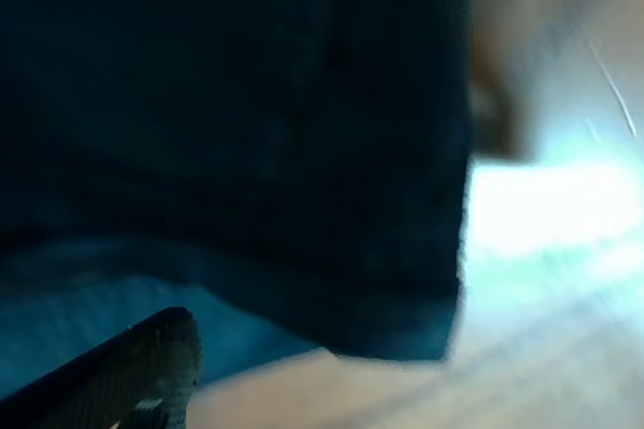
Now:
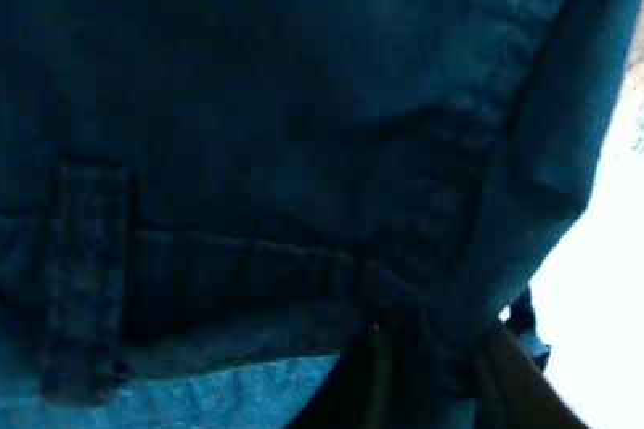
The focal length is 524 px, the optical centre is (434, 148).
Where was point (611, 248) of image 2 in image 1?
[497, 197]
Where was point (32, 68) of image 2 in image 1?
out of view
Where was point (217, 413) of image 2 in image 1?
hidden
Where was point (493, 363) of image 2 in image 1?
on the gripper
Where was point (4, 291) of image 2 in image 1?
out of view
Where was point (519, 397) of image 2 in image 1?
on the gripper
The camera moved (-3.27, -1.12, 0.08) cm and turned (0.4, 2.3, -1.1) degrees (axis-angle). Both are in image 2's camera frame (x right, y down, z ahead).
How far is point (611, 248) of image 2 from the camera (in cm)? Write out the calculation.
Match in image 1: (497, 197)
Lens distortion: small
With the camera's turn undone = (497, 197) rotated by (-0.4, -2.3, 1.1) degrees = (475, 201)
Shift in x = 475 - 611 = -136 px
Pixels from centre = 475 - 434 = 41 px
Depth = (focal length × move right - pixels from centre × move ahead) / shift = (524 × (-3.27) - 41 × 0.08) / (-136) = (-1713.48 - 3.28) / (-136) = -1716.76 / (-136) = 12.6 cm
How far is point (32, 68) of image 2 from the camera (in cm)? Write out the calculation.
Match in image 1: out of view, so can't triangulate
Estimated depth ≈ 8.6 cm
